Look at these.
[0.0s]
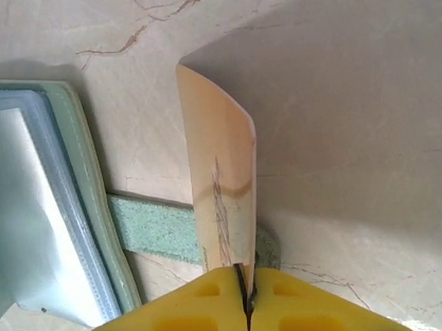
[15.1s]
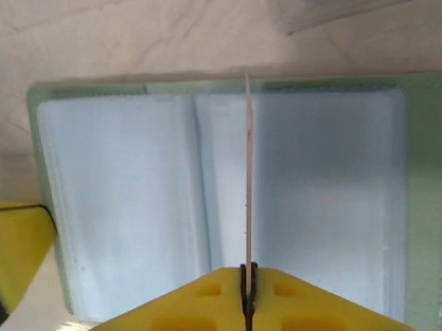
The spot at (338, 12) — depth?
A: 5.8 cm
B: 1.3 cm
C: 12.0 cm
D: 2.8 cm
C
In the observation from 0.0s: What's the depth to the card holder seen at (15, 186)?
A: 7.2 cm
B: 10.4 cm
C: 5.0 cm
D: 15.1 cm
D
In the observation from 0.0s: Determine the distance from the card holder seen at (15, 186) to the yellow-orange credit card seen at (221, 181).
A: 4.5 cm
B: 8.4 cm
B
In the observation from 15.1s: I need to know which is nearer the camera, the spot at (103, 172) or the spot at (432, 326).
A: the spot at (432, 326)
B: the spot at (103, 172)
A
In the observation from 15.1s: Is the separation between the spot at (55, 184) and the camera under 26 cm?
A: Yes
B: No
A
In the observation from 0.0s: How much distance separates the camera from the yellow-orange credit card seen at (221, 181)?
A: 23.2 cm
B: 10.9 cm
B
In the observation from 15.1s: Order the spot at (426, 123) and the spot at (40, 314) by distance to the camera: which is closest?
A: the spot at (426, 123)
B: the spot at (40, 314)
A
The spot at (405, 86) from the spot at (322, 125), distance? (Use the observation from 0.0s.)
2.1 cm
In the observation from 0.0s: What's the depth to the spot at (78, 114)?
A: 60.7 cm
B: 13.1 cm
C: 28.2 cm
B
